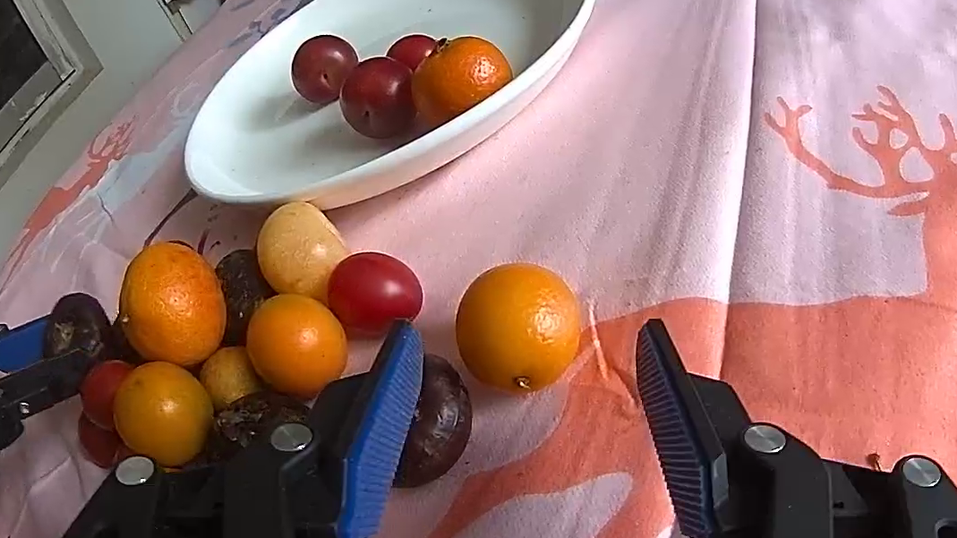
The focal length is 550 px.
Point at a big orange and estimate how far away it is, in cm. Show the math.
Pixel: (519, 320)
Edge pixels: (517, 263), (517, 391)
Size in pixels = 391 - 263 = 128 px
Real size: about 3.6 cm
Depth = focal length * real size / size in pixels = 550 * 3.6 / 128 = 15.5 cm
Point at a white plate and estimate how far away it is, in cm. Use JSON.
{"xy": [260, 143], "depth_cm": 31.0}
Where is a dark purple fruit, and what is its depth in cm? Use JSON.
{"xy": [440, 430], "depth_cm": 14.1}
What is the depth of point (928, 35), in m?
0.21
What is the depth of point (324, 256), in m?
0.19
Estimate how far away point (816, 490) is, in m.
0.06
